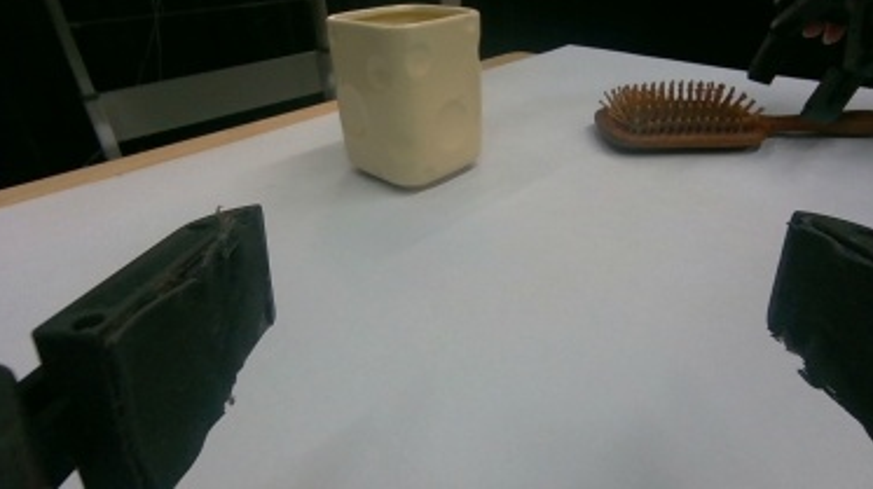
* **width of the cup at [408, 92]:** 0.100 m
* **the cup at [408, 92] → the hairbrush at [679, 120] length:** 0.219 m
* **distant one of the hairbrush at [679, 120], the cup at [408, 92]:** the hairbrush
